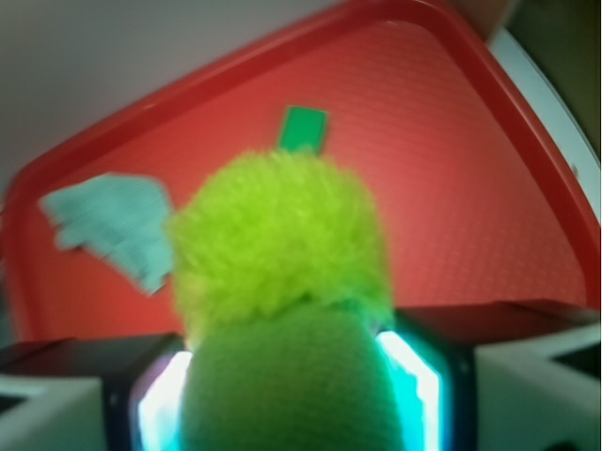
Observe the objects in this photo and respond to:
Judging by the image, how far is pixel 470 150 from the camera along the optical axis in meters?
0.22

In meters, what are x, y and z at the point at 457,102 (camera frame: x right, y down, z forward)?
(0.131, -0.098, 0.229)

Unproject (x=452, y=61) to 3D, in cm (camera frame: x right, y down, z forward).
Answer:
(13.3, -13.4, 23.5)

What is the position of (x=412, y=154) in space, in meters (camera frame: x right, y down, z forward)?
(0.093, -0.056, 0.226)

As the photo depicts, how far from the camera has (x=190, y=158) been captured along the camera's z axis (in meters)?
0.24

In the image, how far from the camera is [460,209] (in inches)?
8.54

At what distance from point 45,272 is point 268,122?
8.67 inches

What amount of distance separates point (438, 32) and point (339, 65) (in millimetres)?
85

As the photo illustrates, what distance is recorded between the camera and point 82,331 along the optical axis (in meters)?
0.23

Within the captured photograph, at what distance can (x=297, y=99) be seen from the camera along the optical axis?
0.797 ft

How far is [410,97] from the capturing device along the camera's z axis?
0.23 m

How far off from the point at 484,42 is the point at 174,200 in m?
0.27

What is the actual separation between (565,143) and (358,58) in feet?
0.58

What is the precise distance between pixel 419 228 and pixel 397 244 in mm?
19

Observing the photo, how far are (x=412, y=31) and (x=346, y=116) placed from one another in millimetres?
97

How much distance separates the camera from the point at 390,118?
23.3 cm

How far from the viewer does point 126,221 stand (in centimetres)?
23.6

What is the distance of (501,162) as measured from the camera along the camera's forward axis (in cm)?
21.9
